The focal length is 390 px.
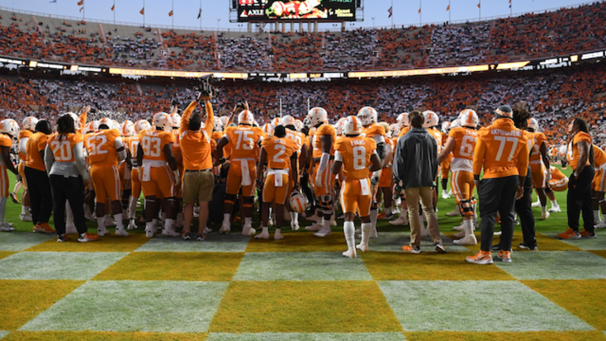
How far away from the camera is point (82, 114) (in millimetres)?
8562

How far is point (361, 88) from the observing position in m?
43.3

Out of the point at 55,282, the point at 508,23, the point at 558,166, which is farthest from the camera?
the point at 508,23

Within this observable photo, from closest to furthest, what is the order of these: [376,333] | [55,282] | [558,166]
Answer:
[376,333] → [55,282] → [558,166]

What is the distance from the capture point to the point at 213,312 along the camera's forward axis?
3928mm

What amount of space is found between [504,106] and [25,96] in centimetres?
4238

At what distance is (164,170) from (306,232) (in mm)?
3049

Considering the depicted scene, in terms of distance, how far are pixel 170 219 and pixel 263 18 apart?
37.2 meters

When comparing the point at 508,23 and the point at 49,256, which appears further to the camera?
the point at 508,23

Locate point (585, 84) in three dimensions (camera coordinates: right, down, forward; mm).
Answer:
(25876, -7831, 36000)

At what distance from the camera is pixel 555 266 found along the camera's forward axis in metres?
5.54

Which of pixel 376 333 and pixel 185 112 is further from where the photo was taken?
pixel 185 112

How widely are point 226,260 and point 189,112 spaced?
2866mm

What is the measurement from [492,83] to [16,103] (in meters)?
45.4

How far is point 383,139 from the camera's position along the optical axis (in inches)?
279

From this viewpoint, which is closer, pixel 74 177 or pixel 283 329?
pixel 283 329

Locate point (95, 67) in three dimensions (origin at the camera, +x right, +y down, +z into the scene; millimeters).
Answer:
(-20542, -10212, 39031)

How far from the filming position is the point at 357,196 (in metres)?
6.16

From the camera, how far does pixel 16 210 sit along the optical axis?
1071 cm

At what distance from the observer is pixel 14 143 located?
28656 mm

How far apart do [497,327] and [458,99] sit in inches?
1571

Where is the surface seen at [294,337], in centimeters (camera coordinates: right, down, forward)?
(-7, 145, 341)

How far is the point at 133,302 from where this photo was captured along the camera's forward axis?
4.20 metres
